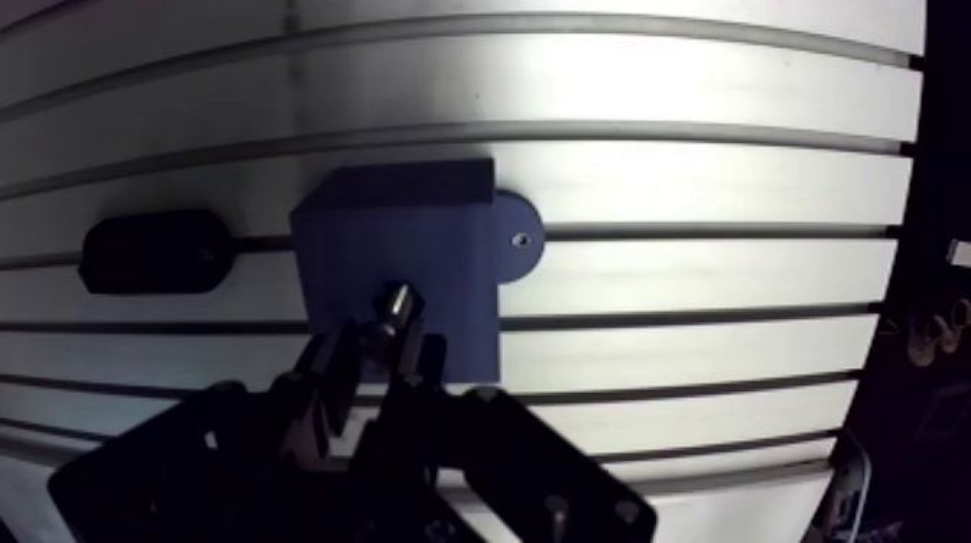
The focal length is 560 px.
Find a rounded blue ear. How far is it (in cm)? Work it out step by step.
Location: (520, 234)
Endpoints: (518, 196), (522, 276)
Size in the image = √((522 − 518)² + (276 − 196)²) = 80 px
Physical size ≈ 3.9 cm
Distance = focal length × physical size ÷ size in the image = 560 × 3.9 ÷ 80 = 27.3 cm
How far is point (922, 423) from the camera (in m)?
1.554
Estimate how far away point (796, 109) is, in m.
0.231
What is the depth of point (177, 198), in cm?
26.2
